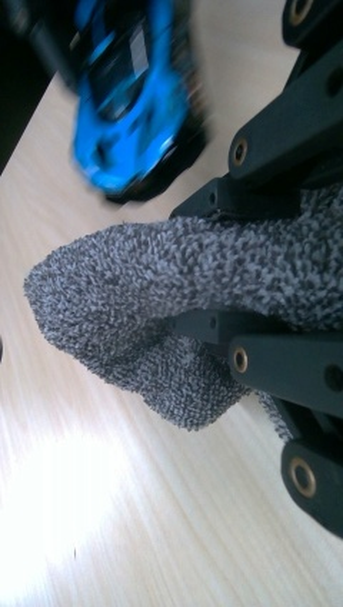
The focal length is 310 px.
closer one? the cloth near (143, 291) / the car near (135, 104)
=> Closer: the cloth
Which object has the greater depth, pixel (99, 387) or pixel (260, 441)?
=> The more distant is pixel (99, 387).
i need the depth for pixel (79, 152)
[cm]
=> Estimated at 15.2 centimetres.
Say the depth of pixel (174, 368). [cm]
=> 10.4 centimetres from the camera.
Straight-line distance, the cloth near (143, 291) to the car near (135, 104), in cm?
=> Around 10.0 centimetres.
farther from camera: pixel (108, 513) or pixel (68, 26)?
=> Pixel (108, 513) sits farther back.
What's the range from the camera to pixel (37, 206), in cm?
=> It's 36.1 centimetres away.
